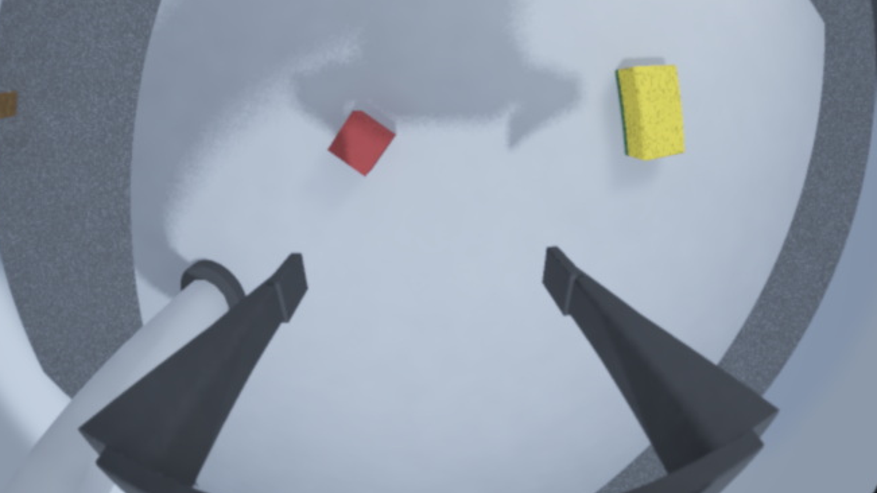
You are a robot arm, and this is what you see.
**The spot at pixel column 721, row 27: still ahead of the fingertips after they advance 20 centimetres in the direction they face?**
No

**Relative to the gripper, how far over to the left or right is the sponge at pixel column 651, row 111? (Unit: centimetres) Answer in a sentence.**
Centering the tool tip on the sponge at pixel column 651, row 111 calls for a sideways translation of 20.3 centimetres to the right.

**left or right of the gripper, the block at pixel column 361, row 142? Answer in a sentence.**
With the gripper as reference, the block at pixel column 361, row 142 sits to the left.

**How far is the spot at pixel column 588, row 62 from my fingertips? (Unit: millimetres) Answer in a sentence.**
From the end effector fingertips to the spot at pixel column 588, row 62 it is 254 millimetres.

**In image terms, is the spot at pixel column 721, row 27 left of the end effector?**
No

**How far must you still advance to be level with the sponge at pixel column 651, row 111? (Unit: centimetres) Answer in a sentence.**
The along-axis distance from the fingertips to the sponge at pixel column 651, row 111 works out to 12.6 centimetres.

